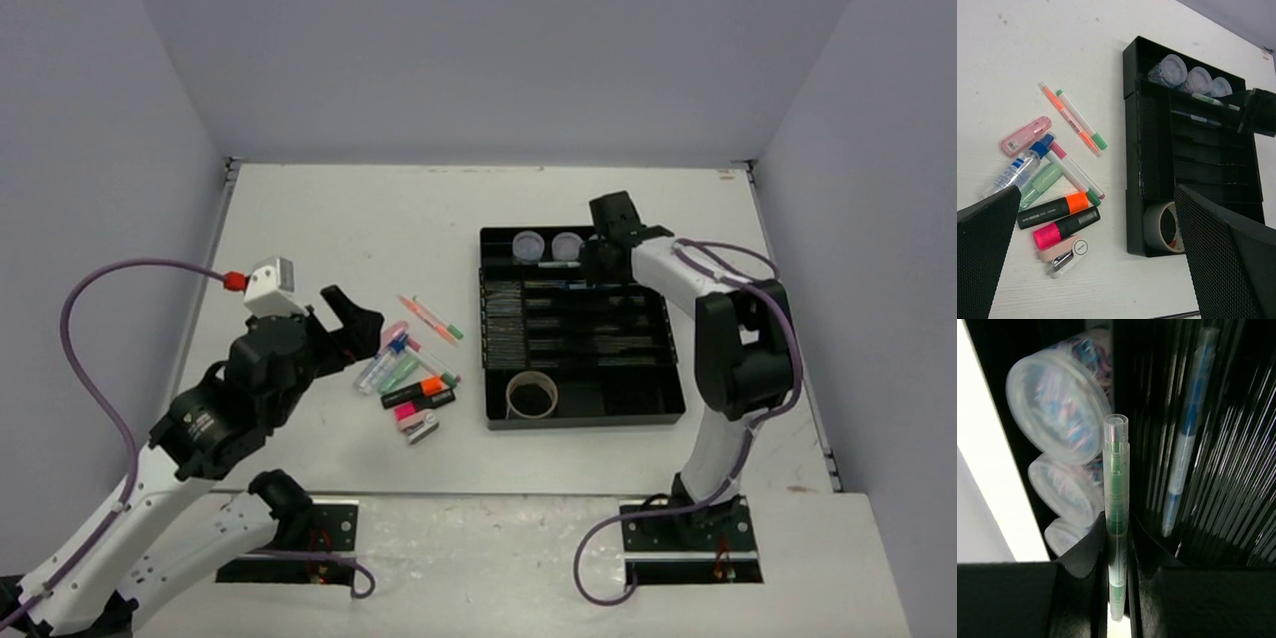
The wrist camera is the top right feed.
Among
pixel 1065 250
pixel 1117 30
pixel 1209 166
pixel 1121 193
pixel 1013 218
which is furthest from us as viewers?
pixel 1209 166

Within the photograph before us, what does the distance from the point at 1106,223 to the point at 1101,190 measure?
0.053 metres

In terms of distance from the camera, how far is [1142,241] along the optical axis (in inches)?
15.49

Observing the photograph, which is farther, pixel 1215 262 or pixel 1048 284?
pixel 1048 284

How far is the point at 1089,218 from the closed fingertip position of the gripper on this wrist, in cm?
25.6

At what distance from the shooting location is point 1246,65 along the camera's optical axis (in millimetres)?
754

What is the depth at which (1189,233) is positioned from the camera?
4.89 inches

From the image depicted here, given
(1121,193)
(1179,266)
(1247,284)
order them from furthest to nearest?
1. (1179,266)
2. (1121,193)
3. (1247,284)

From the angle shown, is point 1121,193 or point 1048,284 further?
point 1121,193

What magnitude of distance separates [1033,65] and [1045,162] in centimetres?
16.0

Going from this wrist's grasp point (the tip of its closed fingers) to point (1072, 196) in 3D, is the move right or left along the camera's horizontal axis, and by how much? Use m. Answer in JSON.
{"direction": "left", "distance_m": 0.053}

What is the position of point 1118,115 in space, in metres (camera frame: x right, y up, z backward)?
(0.003, 0.080, -0.478)

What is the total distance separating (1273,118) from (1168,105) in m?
0.175

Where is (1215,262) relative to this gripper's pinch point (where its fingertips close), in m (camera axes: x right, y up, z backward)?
(0.049, -0.012, 0.053)

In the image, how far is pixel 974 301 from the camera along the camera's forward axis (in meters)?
0.099

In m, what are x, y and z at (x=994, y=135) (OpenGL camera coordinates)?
(-0.172, 0.033, -0.359)

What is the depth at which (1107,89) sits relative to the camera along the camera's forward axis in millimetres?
479

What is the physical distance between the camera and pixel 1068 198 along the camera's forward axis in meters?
0.383

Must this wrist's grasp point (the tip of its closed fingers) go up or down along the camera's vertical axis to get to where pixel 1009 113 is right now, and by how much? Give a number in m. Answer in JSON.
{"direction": "up", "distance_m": 0.094}

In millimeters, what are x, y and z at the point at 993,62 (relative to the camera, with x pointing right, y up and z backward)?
(-184, 146, -380)

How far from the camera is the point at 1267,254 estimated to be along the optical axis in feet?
0.207

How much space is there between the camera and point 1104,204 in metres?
0.427

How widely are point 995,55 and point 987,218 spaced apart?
0.352m

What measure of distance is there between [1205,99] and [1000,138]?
394 millimetres

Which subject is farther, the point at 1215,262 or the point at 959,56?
the point at 959,56

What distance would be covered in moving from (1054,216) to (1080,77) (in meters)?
0.242

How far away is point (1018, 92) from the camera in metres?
0.391
